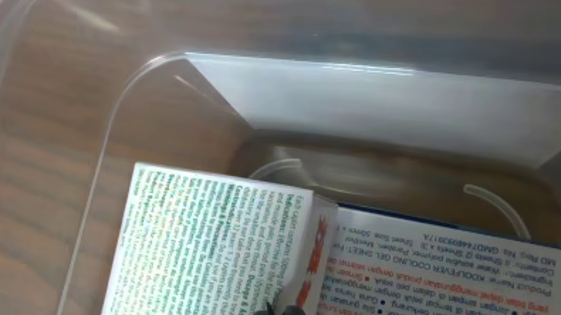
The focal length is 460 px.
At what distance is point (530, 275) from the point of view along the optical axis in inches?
4.40

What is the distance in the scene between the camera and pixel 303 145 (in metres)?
0.165

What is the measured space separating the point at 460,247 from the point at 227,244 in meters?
0.059

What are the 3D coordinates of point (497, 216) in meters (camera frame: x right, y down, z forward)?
(0.069, 0.019, 0.145)

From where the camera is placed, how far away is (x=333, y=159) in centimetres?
16.2

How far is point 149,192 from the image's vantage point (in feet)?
0.385

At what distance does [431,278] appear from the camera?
0.384 ft

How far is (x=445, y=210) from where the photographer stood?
150mm

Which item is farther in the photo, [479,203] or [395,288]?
[479,203]

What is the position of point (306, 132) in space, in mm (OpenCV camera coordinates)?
(9, -8, 160)

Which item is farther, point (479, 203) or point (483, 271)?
point (479, 203)

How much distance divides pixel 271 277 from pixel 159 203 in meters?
0.034

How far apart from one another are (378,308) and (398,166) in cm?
5.4

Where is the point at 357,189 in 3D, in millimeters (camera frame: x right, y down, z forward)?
(26, 11, 159)

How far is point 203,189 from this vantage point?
0.374 ft

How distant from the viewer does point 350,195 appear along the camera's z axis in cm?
15.9

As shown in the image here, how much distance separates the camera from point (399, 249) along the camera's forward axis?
12.1 cm

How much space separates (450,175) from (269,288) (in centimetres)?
7.8

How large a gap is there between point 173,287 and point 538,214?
112mm
